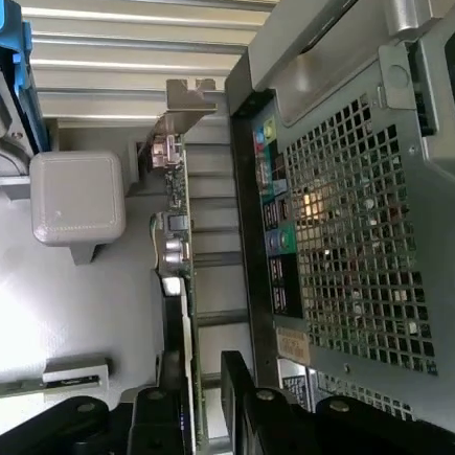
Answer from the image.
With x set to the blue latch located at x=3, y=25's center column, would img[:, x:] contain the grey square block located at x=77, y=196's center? yes
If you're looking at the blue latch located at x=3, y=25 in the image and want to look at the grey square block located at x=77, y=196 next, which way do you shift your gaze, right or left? right
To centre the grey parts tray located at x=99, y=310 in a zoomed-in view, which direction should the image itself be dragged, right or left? right
